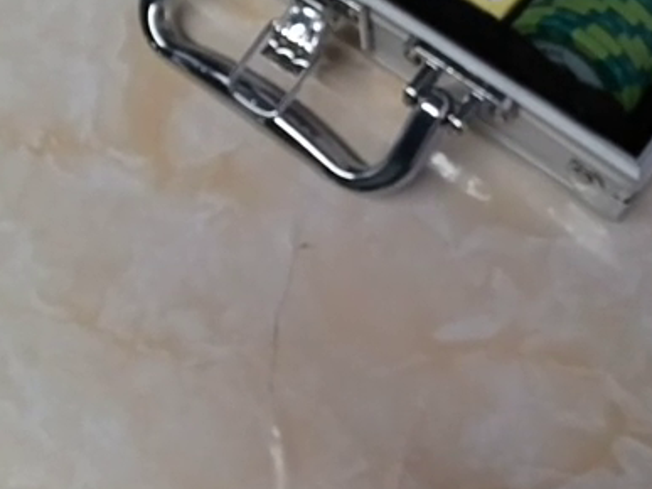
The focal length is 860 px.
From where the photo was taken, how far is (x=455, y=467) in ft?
0.711

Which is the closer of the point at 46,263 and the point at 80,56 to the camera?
the point at 46,263

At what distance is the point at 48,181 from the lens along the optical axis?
0.254 m

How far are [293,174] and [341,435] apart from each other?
0.076 metres

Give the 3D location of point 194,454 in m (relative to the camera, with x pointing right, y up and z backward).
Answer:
(-0.035, -0.055, -0.224)

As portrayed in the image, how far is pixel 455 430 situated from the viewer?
8.66 inches

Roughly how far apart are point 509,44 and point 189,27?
4.13 inches

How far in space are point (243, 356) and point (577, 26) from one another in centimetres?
12.3

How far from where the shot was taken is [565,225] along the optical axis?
0.237m

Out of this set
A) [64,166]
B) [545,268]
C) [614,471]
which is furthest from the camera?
[64,166]

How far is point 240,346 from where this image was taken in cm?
23.2

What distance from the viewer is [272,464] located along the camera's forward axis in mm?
221

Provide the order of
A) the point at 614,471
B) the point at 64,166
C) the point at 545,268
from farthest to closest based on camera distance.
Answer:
1. the point at 64,166
2. the point at 545,268
3. the point at 614,471

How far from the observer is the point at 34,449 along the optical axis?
227mm

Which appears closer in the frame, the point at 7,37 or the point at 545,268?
the point at 545,268

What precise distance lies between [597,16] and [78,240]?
156 millimetres

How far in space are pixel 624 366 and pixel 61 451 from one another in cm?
15.4

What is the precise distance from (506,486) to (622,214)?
8.1 centimetres

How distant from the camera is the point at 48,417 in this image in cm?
23.0

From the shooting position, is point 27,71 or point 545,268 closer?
point 545,268

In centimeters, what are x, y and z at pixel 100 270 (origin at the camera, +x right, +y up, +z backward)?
(-6.5, -0.7, -24.3)

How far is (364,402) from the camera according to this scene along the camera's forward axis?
0.225m

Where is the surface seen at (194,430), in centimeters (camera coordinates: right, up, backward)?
(-3.5, -5.0, -22.6)
